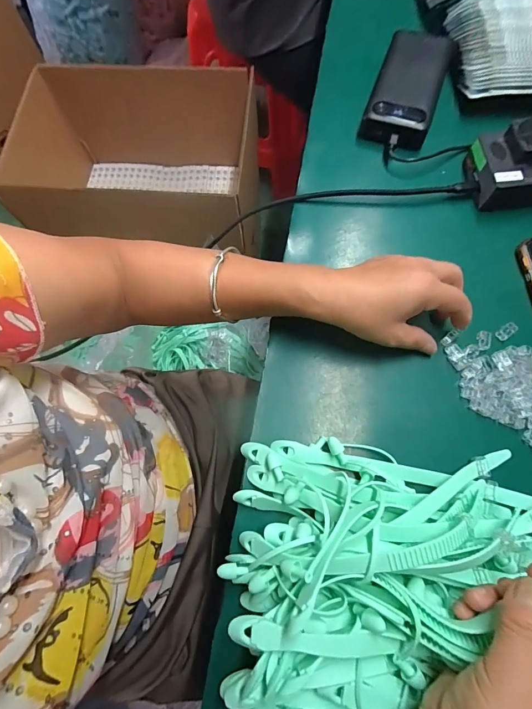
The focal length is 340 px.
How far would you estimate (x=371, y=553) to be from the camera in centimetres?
20.9

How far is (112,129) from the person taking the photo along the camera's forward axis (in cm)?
93.7

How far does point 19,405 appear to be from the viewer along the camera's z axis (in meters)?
0.208

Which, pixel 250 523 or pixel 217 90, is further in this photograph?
pixel 217 90

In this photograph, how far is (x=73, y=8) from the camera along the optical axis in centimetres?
119.2

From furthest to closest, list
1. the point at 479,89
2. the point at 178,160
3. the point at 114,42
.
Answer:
the point at 114,42 > the point at 178,160 > the point at 479,89

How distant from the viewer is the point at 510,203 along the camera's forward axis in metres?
0.359

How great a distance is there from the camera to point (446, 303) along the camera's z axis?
0.269m

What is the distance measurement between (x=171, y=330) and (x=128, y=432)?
1.694 ft

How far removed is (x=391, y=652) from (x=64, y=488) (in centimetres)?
23.6

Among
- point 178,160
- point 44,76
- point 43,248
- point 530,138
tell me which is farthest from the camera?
point 178,160

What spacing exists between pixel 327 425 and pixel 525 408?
165 millimetres

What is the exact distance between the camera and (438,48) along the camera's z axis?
0.412 metres

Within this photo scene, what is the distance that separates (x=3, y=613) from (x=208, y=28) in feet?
3.969

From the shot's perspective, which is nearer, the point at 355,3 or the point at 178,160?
the point at 355,3

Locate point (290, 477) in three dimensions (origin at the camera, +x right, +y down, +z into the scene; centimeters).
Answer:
(1.9, 10.0, 26.7)

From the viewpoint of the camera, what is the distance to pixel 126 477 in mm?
293

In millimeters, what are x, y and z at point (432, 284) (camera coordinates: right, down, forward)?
(127, -51, 263)

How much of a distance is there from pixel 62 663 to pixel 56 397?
0.173 meters

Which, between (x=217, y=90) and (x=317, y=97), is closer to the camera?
(x=317, y=97)

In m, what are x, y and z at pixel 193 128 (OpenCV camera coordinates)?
(-0.191, -0.591, 0.930)

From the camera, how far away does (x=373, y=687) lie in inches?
7.96

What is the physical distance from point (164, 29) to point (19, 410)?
6.004ft
